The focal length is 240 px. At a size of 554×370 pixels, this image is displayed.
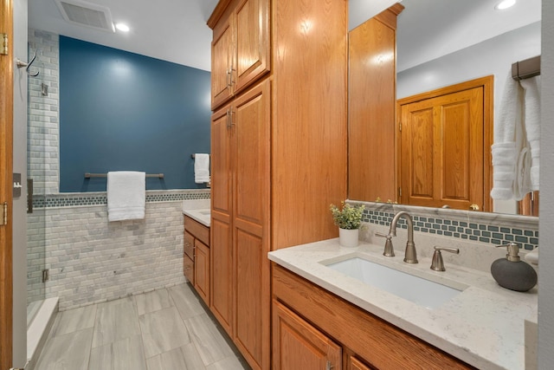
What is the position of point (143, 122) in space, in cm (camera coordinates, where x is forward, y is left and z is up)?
(258, 145, 67)

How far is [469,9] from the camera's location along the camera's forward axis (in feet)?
3.26

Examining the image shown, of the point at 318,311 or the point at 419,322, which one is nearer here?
the point at 419,322

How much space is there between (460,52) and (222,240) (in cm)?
168

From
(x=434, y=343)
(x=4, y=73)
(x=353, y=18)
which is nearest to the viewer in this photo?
(x=434, y=343)

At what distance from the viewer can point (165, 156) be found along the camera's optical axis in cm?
270

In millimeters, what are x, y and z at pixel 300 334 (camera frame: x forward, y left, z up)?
(988, -99, -620)

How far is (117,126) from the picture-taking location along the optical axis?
2.46 metres

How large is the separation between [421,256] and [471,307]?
1.49ft

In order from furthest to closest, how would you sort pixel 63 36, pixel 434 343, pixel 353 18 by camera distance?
pixel 63 36 → pixel 353 18 → pixel 434 343

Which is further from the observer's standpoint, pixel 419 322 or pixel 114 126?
pixel 114 126

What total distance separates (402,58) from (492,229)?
893 mm

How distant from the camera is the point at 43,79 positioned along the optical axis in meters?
2.14

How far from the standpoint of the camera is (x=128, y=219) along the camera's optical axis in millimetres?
2445

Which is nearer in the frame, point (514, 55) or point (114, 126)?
point (514, 55)

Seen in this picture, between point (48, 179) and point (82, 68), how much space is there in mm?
1108

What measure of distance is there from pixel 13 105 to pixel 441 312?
192 centimetres

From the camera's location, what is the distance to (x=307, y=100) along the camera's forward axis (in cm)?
129

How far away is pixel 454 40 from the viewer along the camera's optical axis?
104 centimetres

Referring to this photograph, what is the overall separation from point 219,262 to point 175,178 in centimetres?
139

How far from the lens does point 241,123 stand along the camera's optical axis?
4.79 feet

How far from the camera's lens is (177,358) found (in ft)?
5.36

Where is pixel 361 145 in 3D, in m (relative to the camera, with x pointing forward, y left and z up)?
(1.42, -0.50, 0.24)
